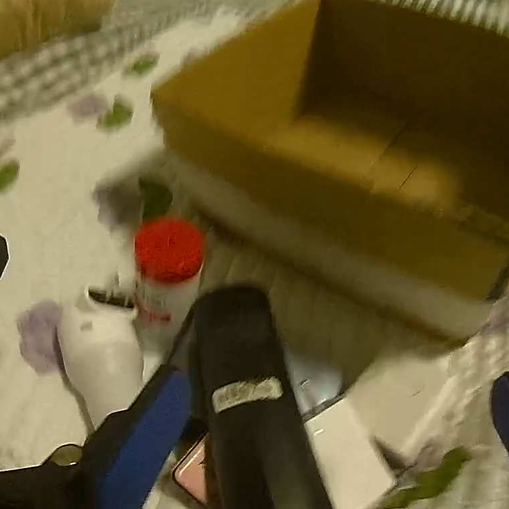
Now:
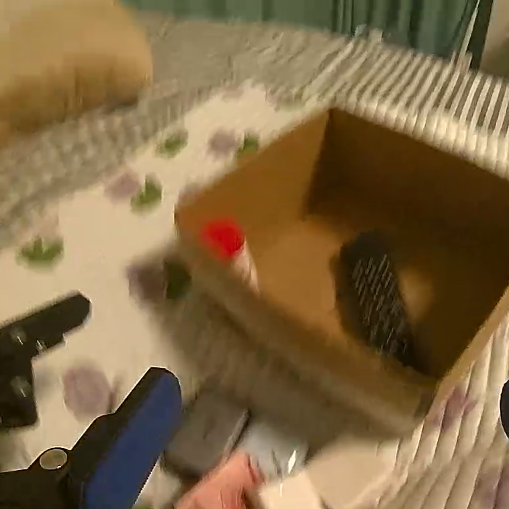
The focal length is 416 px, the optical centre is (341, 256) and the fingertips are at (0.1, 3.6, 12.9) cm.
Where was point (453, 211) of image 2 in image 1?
[472, 93]
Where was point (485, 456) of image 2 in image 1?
out of view
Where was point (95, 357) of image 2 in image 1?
[58, 296]
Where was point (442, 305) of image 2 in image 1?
[472, 192]
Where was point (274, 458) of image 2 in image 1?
[303, 391]
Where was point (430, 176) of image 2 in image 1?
[439, 62]
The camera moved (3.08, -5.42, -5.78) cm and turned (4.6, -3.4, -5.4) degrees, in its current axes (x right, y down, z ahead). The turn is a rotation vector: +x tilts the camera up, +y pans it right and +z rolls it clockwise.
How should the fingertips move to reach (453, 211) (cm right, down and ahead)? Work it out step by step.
Match in image 1: (472, 93)
Lens distortion: too large to triangulate
Depth ≈ 35.9 cm
Right of the camera ≈ 10.0 cm
Down from the camera ≈ -4.0 cm
Offset = (right, down, depth) − fingertips = (10.0, -4.0, 35.9) − (0.1, 3.6, 12.9) = (9.9, -7.6, 23.0) cm
Between the fingers? no
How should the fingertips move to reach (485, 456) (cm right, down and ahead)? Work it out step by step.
Match in image 1: out of view, so can't triangulate
Depth ≈ 23.4 cm
Right of the camera ≈ 9.3 cm
Down from the camera ≈ 12.9 cm
Offset = (right, down, depth) − fingertips = (9.3, 12.9, 23.4) − (0.1, 3.6, 12.9) = (9.2, 9.3, 10.5) cm
Between the fingers? no
